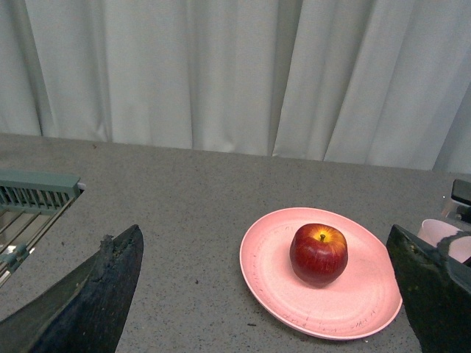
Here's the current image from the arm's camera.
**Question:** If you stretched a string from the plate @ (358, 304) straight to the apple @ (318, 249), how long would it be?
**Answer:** My estimate is 9.9 centimeters.

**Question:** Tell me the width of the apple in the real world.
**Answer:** Somewhere near 7.4 centimeters.

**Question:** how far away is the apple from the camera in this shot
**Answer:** Somewhere near 37.2 centimeters.

